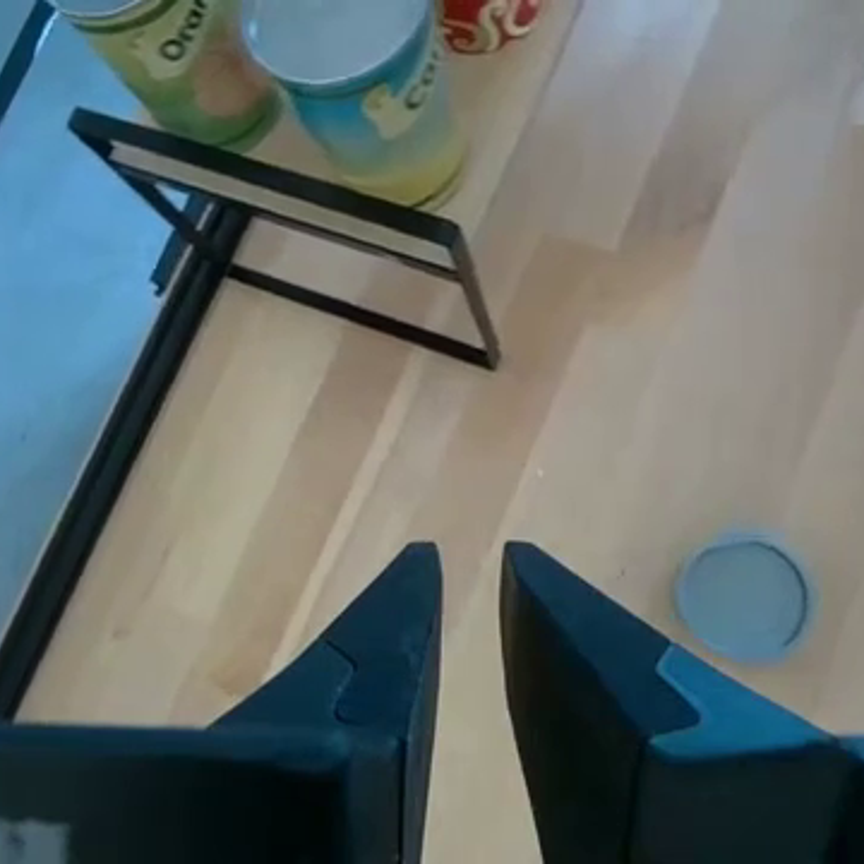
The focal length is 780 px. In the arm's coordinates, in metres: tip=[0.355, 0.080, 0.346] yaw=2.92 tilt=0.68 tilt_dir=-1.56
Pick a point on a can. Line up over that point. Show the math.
Can: at (351, 51)
Spot straight below the gripper: (529, 658)
Offset right in the picture ≈ -0.044 m
Offset up in the picture ≈ 0.193 m
Picture right, in the arm's axes = (cos(yaw), sin(yaw)) = (cos(2.92), sin(2.92)) = (-0.976, 0.220)
Picture up, in the arm's axes = (-sin(yaw), cos(yaw)) = (-0.220, -0.976)
Move = offset right × picture right + offset up × picture up = -0.044 × (-0.976, 0.220) + 0.193 × (-0.220, -0.976) = (0.000, -0.198) m
New position = tip + move = (0.355, 0.080) + (0.000, -0.198) = (0.355, -0.118) m
Distance to move = √(0.000² + (-0.198)²) = 0.198 m
Lined up before moving (within 0.02 m)? 0.198 ≥ 0.02, so no
